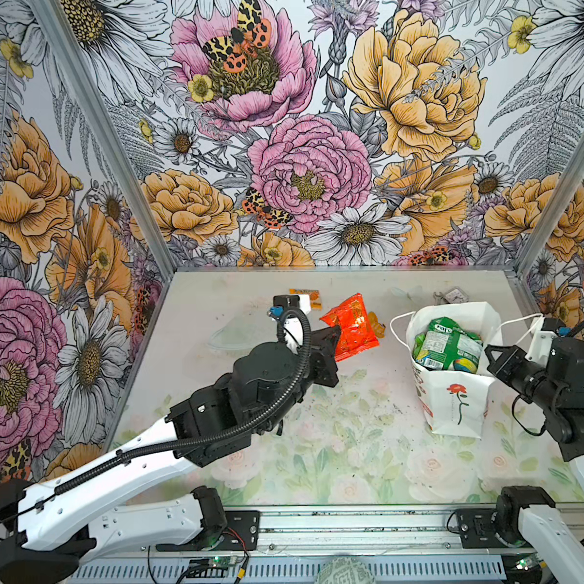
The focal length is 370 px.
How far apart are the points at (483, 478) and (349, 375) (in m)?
0.385
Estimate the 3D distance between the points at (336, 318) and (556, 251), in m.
0.847
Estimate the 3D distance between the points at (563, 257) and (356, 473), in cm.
83.8
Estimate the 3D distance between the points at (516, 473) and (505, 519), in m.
0.183
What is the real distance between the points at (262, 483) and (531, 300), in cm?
100.0
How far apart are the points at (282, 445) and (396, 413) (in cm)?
28.4
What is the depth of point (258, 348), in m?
0.444
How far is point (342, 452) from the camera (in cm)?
85.7
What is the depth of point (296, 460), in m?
0.843
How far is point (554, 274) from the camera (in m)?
1.119
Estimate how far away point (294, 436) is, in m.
0.877
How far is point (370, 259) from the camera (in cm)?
125.2
